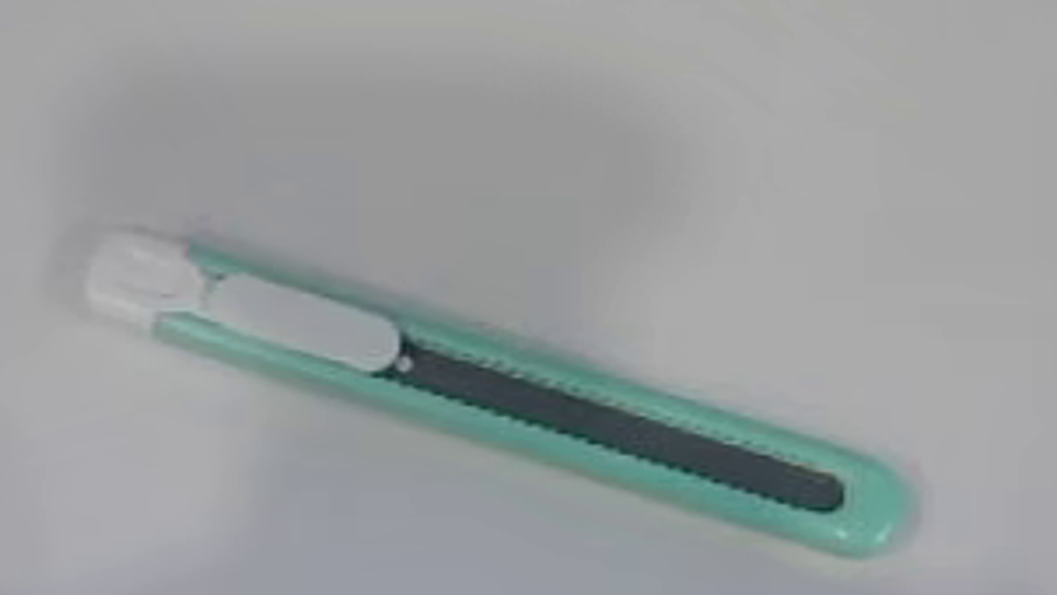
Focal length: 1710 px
<question>Guess the length of the teal utility knife near (337,337). (Unit: millimetres)</question>
<answer>129mm</answer>
<question>Quick check: the teal utility knife near (337,337) wider than 30mm? Return a boolean.</question>
<answer>False</answer>
<question>distance camera the teal utility knife near (337,337)
(Unit: millimetres)</question>
<answer>258mm</answer>
